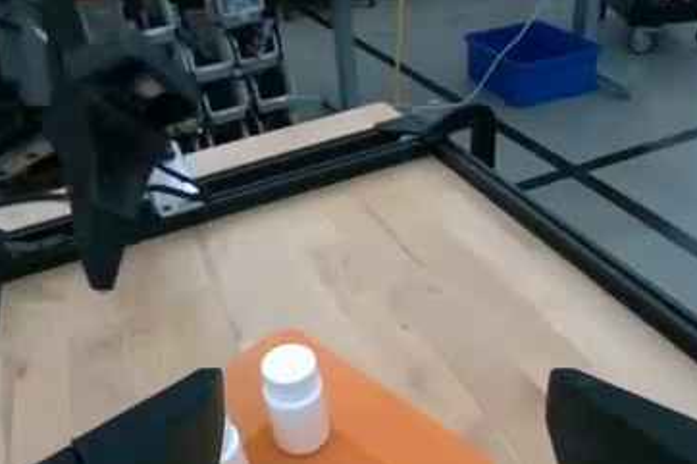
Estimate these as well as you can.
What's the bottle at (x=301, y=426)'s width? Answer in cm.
3.6
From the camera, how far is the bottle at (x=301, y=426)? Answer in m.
0.414
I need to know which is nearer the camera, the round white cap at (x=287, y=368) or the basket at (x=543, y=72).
round white cap
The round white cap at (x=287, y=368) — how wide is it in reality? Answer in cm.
3.6
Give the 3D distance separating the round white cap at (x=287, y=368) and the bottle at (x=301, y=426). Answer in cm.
4.4
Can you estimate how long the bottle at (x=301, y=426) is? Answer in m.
0.077
